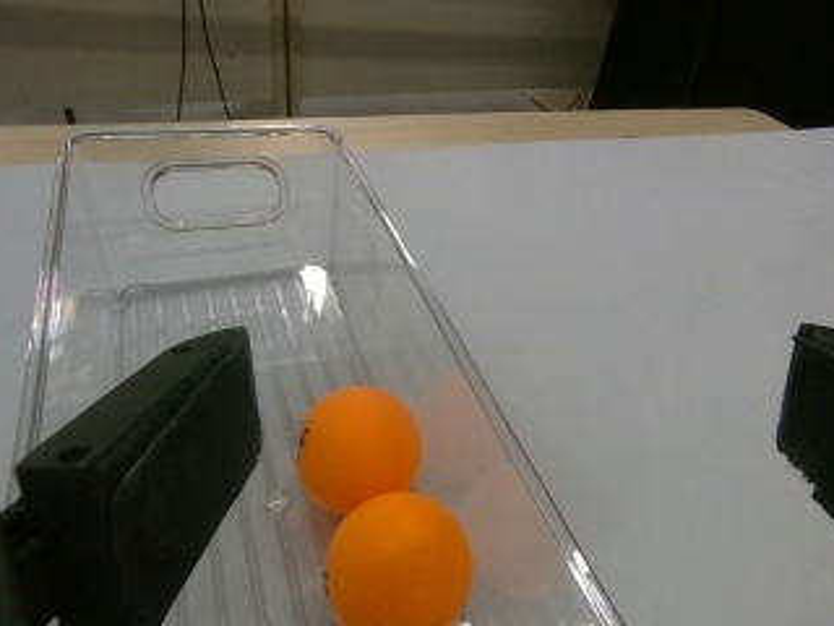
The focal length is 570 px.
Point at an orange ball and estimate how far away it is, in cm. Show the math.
Location: (397, 551)
Edge pixels: (327, 559), (470, 559)
Size in the image = 470 − 327 = 143 px
Physical size ≈ 3.7 cm
Depth = focal length × physical size ÷ size in the image = 570 × 3.7 ÷ 143 = 14.7 cm
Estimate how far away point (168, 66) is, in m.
1.270
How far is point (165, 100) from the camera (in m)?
1.309
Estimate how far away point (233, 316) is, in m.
0.247
